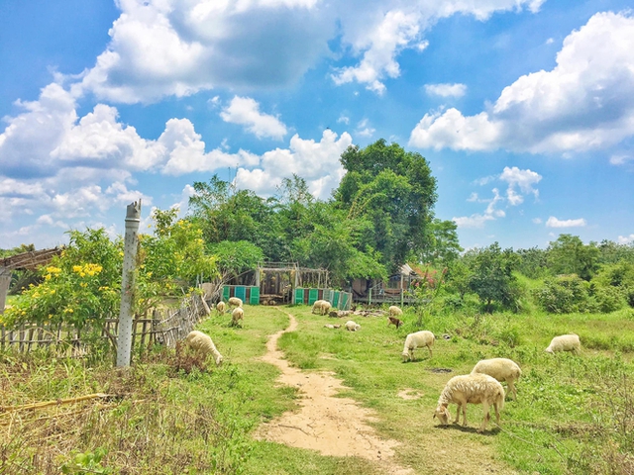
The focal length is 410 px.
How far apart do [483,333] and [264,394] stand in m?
11.6

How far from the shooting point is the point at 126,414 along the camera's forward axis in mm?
5520

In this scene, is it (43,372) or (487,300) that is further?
(487,300)

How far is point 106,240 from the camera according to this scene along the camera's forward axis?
9.18m

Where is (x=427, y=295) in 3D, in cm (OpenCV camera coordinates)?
(643, 337, 2409)

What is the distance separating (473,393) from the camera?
7.48 m

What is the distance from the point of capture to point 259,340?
49.6 ft

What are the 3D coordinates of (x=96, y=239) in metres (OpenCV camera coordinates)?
(-4.88, 0.05, 9.16)

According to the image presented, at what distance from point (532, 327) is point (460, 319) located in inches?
130

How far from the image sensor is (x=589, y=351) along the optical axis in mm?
15781

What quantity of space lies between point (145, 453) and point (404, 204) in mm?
35098

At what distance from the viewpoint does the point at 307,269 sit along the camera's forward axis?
1168 inches

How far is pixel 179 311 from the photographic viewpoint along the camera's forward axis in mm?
14062

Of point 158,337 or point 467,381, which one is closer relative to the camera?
point 467,381

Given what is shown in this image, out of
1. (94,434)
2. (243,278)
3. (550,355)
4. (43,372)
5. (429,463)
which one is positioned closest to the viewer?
(94,434)

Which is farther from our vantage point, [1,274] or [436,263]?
[436,263]

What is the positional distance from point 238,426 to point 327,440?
1503 millimetres

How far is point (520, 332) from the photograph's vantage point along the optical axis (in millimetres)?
18078

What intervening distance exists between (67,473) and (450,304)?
29.4 m

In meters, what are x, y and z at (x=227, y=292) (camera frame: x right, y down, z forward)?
(-5.87, 3.60, 27.08)

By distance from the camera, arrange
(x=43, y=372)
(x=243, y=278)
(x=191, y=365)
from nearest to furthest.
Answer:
(x=43, y=372)
(x=191, y=365)
(x=243, y=278)

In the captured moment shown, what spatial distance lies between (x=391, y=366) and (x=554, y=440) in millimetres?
5833

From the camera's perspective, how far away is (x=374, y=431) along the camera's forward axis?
7152 millimetres
